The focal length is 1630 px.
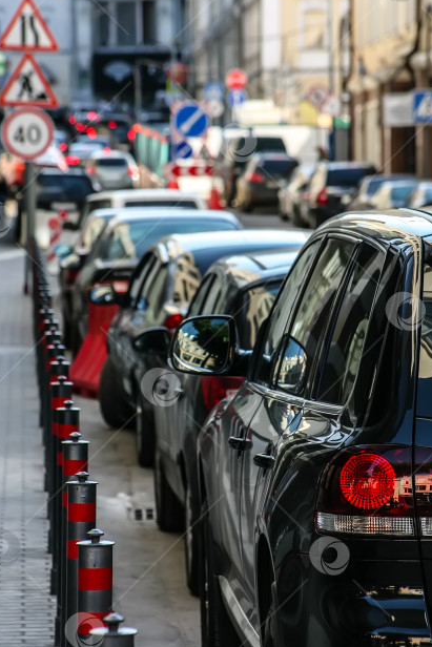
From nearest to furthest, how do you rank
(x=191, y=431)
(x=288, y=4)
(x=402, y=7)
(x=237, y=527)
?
(x=237, y=527) → (x=191, y=431) → (x=402, y=7) → (x=288, y=4)

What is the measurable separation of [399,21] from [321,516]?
144ft

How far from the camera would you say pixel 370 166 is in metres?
41.0

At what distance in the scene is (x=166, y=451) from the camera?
27.7 ft

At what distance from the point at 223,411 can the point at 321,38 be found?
74.2m

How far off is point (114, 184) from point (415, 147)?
8.74m

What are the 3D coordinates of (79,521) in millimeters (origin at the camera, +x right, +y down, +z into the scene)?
(-420, 609, 5010)

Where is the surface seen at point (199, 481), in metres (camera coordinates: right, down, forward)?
(-0.06, 0.60, 6.21)

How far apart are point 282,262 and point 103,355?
6049mm

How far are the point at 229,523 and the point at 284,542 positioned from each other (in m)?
1.16

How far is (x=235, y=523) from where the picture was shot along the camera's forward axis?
16.0 ft

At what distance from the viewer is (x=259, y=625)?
436cm

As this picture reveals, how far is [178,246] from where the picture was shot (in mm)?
10579

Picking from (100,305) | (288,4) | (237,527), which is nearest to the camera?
(237,527)

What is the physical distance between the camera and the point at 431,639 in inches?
140

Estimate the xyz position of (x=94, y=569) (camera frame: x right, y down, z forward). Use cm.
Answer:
(-30, 61, 402)

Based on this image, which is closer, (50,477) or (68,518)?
(68,518)

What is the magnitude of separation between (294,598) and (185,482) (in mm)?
3977

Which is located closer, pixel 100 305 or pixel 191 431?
pixel 191 431

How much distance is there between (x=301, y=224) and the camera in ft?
133

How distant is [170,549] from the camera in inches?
328

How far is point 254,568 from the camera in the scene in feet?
14.3

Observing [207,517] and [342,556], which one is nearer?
[342,556]
